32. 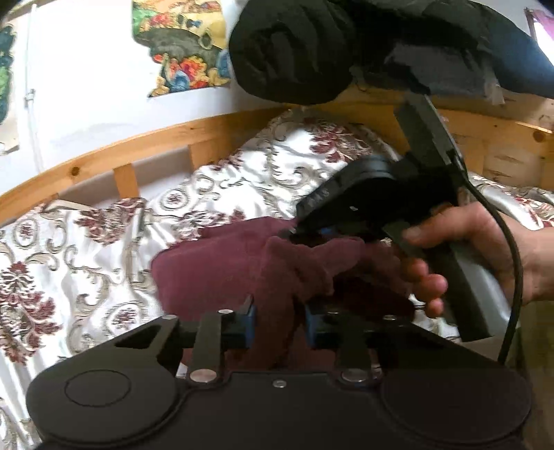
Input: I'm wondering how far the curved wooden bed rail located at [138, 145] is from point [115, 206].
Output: approximately 14.3 centimetres
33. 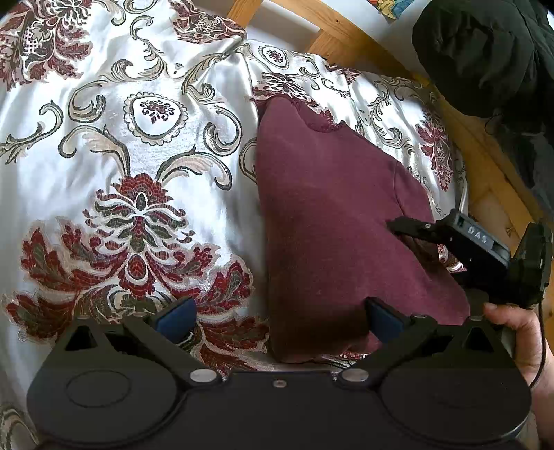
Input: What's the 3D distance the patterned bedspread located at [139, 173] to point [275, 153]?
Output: approximately 12.0 centimetres
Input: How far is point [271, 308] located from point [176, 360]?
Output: approximately 10.9 centimetres
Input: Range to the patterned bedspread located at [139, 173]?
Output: approximately 17.5 centimetres
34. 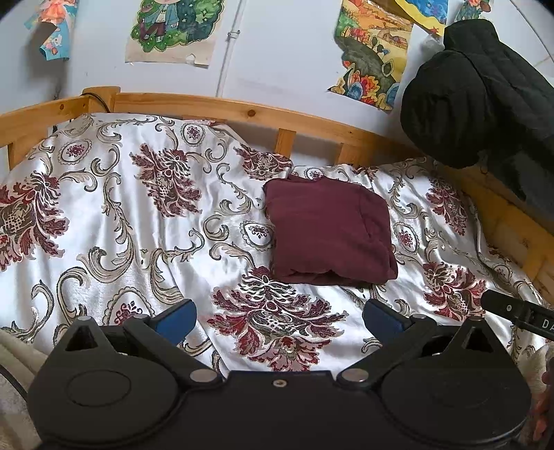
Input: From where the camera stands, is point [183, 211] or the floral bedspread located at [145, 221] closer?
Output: the floral bedspread located at [145, 221]
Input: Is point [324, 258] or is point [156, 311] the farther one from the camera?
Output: point [324, 258]
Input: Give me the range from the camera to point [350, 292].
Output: approximately 38.3 centimetres
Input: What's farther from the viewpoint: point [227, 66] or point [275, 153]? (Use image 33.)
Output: point [227, 66]
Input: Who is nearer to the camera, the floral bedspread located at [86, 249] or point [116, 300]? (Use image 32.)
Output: point [116, 300]
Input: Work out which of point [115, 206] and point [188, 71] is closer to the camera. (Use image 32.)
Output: point [115, 206]
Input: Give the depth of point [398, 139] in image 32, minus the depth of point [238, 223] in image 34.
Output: 8.3 centimetres
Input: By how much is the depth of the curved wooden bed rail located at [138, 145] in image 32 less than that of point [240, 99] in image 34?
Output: 17.4 centimetres
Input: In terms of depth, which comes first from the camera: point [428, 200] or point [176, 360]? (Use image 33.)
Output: point [176, 360]
